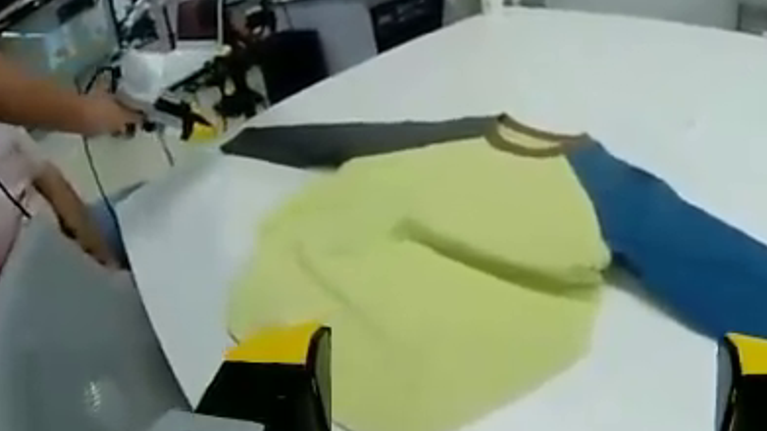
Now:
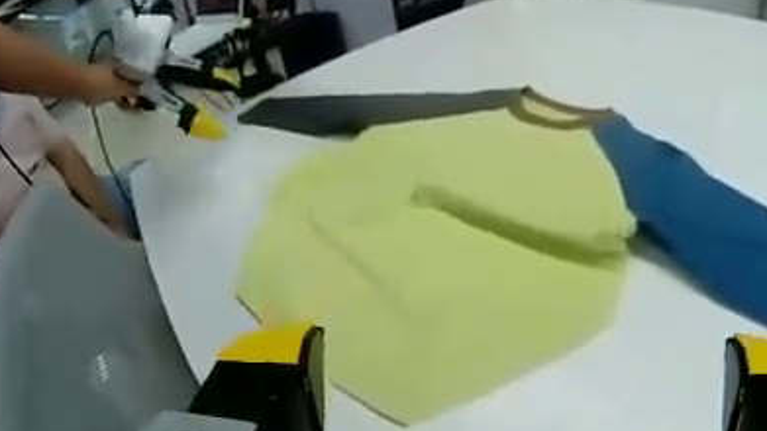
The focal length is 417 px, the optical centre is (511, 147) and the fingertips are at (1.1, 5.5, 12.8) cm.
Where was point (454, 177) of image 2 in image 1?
[434, 210]
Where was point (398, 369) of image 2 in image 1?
[388, 401]
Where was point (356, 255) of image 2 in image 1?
[342, 290]
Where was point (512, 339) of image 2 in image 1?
[493, 371]
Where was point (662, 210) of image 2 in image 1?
[635, 238]
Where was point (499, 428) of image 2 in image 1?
out of view
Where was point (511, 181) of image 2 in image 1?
[488, 213]
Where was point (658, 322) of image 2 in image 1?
[633, 351]
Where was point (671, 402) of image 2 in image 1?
[647, 427]
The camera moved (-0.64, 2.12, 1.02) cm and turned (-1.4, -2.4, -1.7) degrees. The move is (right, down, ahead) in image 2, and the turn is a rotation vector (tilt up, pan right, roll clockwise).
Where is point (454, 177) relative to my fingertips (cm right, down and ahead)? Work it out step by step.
Same point in image 1: (434, 210)
Lens distortion: too large to triangulate
Depth ≈ 38.2 cm
Right of the camera = (x - centre x) · depth / focal length = (454 - 511) · 38.2 / 417 = -5.2 cm
Down from the camera = (y - centre y) · depth / focal length = (177 - 147) · 38.2 / 417 = 2.7 cm
From the fingertips = (right, down, depth) - fingertips = (-5.2, 2.7, 38.2) - (1.1, 5.5, 12.8) = (-6.3, -2.8, 25.4) cm
Would closing now pinch that exact spot? no
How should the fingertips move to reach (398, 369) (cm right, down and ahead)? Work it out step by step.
Same point in image 1: (388, 401)
Lens distortion: too large to triangulate
Depth ≈ 23.1 cm
Right of the camera ≈ -7.2 cm
Down from the camera ≈ 14.2 cm
From the fingertips = (right, down, depth) - fingertips = (-7.2, 14.2, 23.1) - (1.1, 5.5, 12.8) = (-8.3, 8.7, 10.3) cm
Would closing now pinch that exact spot? no
